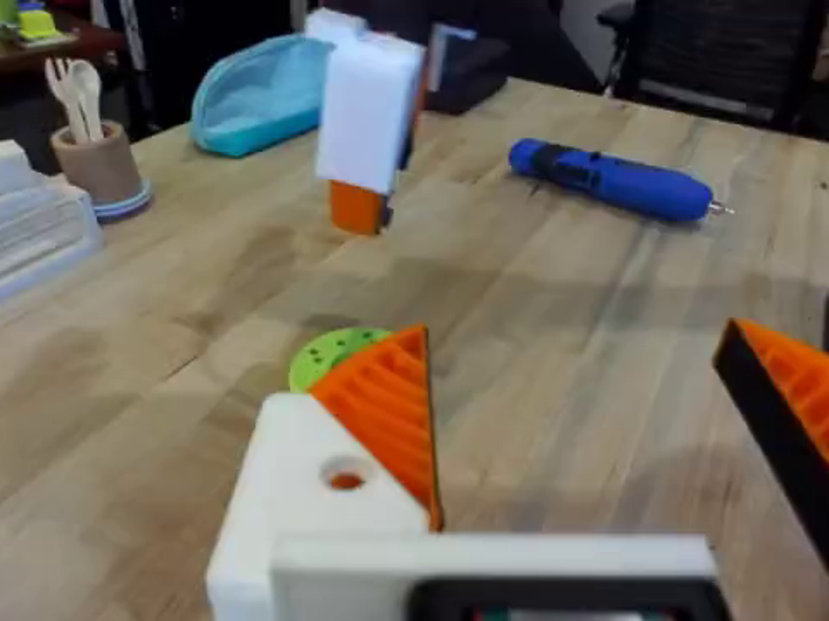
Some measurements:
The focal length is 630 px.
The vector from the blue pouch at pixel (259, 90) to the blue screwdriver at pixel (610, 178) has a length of 38.4 centimeters.
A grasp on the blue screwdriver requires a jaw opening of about 4.6 centimeters.
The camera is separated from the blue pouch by 68.6 centimeters.
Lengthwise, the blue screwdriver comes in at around 23.1 centimeters.
